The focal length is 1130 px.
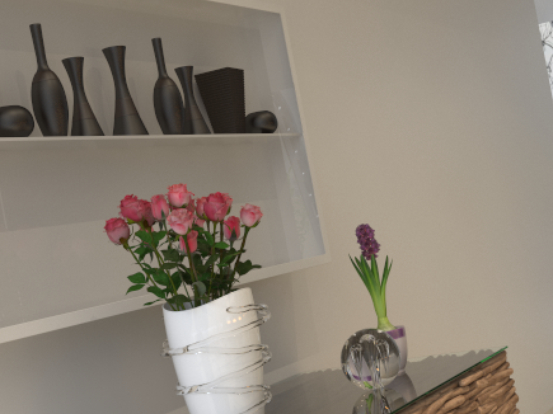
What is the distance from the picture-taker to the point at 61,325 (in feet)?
8.94

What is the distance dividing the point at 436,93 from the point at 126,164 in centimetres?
286

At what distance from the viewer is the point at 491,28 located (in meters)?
6.56

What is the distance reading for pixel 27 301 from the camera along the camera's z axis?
2643mm

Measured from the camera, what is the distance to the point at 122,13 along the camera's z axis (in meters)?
3.16

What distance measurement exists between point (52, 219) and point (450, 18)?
12.1 ft

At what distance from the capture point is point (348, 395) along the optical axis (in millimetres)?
3195

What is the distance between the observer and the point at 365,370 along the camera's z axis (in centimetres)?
315

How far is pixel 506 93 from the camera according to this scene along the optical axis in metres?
6.60

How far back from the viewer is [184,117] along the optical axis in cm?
333

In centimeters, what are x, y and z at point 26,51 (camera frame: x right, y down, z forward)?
(-60, -38, 279)

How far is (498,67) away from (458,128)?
0.95m

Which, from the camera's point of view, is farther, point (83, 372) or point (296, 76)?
point (296, 76)

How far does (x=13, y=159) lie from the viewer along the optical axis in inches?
106

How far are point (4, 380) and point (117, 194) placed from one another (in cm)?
56

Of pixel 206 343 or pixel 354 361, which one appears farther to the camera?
pixel 354 361

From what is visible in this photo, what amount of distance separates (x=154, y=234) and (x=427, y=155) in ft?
9.23

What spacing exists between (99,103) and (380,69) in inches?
89.7

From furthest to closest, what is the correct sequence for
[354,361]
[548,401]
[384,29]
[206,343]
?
[548,401] > [384,29] > [354,361] > [206,343]

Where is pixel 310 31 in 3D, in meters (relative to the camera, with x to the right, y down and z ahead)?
(0.14, -0.70, 4.52)

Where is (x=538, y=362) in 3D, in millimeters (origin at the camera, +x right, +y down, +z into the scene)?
(1472, 877, 6246)

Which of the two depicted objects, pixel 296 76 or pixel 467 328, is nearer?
pixel 296 76

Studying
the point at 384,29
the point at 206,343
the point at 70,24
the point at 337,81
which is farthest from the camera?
the point at 384,29
